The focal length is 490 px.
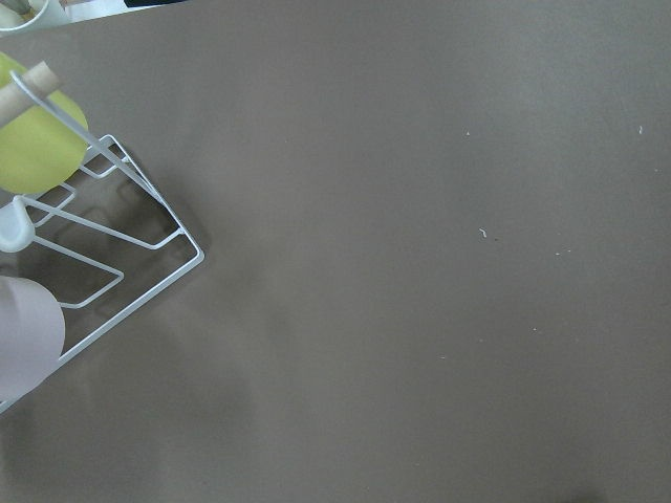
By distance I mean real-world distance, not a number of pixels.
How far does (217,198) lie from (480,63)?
0.838ft

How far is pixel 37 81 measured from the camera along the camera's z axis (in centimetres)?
23.2

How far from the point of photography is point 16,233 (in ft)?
0.761

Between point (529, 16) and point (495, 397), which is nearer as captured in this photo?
point (495, 397)

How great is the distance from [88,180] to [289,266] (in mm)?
184

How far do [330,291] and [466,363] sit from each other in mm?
117

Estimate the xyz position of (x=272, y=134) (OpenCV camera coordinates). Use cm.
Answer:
(-5.4, -10.2, 41.3)

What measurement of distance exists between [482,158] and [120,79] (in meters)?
0.321

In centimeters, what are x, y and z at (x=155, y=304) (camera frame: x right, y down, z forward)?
(-14.2, 3.9, 38.4)

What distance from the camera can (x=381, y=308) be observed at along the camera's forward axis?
381 millimetres

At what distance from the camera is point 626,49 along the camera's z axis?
1.402ft

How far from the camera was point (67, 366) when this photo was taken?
1.230ft

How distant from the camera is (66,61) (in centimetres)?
43.1

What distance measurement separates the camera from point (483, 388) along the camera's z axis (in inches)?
14.48

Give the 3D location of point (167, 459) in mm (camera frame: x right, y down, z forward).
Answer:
(-125, 152, 360)

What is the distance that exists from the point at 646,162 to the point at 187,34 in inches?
16.16

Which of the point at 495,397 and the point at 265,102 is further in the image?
the point at 265,102

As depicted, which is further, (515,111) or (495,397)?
(515,111)

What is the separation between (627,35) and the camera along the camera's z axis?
0.430m

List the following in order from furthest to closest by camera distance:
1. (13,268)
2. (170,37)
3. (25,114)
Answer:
(170,37) → (13,268) → (25,114)

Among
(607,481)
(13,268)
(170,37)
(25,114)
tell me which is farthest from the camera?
(170,37)

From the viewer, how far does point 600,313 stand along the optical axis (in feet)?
1.243

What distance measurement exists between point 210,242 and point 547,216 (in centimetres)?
27.4
